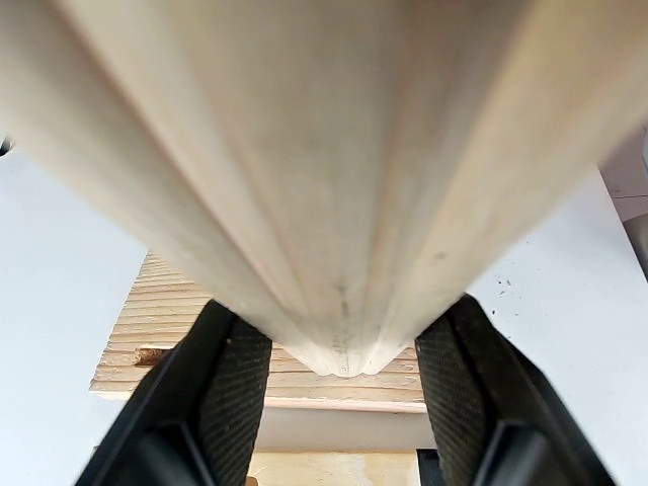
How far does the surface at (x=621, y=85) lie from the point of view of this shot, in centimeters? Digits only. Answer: 3.9
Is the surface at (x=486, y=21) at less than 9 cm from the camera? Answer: Yes.
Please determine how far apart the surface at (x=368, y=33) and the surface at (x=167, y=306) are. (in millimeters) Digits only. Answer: 177
